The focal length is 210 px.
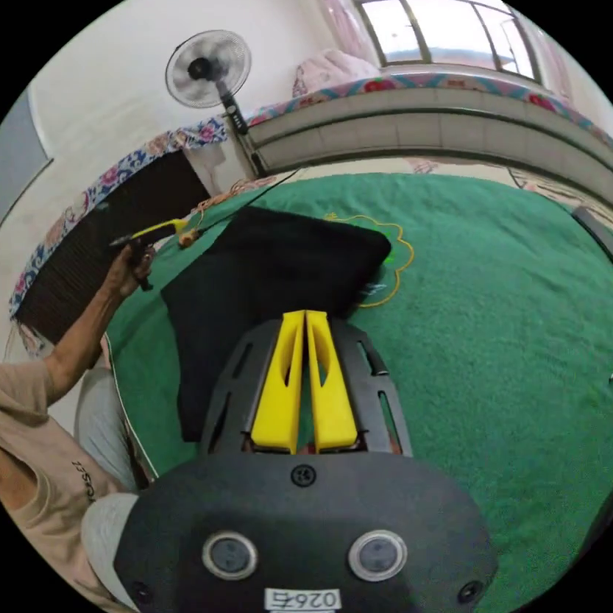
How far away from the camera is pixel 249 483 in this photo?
0.039 meters

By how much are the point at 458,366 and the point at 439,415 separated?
5.3 cm

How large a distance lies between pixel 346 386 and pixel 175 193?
4.935 feet

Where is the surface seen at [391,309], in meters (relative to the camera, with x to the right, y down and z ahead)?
(0.104, 0.003, 0.238)

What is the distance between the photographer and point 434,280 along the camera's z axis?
240 mm

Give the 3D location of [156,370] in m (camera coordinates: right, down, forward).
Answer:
(-0.292, 0.119, 0.326)

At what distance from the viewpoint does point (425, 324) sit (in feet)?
0.686

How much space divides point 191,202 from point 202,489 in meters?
1.533

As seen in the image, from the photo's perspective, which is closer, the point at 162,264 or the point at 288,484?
the point at 288,484

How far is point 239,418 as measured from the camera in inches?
2.47

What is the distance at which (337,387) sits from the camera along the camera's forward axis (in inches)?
2.93

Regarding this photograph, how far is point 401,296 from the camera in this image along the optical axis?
0.245m

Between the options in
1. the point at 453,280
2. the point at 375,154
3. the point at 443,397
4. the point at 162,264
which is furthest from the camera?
the point at 375,154

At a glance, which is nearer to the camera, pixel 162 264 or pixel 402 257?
pixel 402 257

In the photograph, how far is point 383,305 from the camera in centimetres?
24.6

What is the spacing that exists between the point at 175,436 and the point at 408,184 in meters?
0.671

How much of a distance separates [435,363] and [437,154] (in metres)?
1.284

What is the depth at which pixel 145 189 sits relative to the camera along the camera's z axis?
90.0cm

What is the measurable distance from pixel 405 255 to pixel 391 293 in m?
0.079

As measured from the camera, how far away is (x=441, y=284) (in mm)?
233

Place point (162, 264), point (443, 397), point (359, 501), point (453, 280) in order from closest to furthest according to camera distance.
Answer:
point (359, 501), point (443, 397), point (453, 280), point (162, 264)

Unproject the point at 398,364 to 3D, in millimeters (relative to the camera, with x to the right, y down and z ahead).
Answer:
(94, 59, 194)

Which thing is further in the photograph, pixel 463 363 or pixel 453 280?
pixel 453 280
